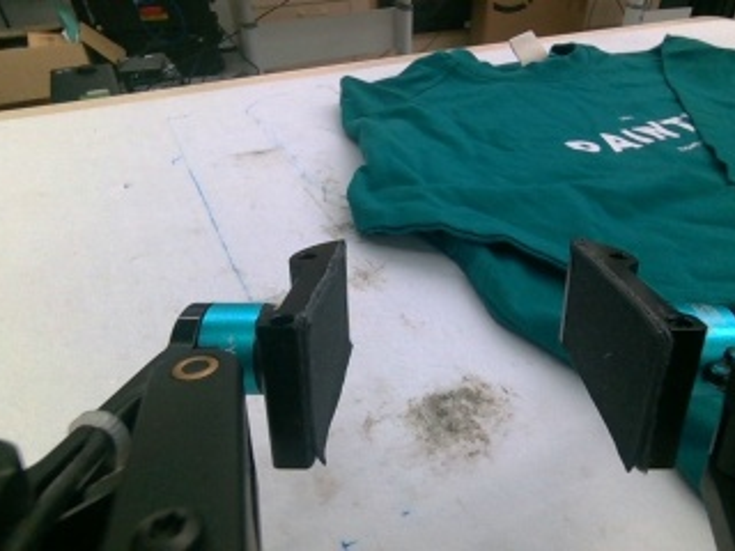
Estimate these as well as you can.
the shirt at (637, 148) distance to camera	286 millimetres
sensor-to-pixel (359, 51) distance	1864 millimetres
measured distance the shirt at (637, 148) to pixel (184, 283)	261 millimetres
depth to pixel (184, 283)	207 millimetres
line length pixel (171, 67) to pixel (398, 343)	1645 millimetres
closer to viewer pixel (398, 343) vs pixel (171, 67)	pixel (398, 343)
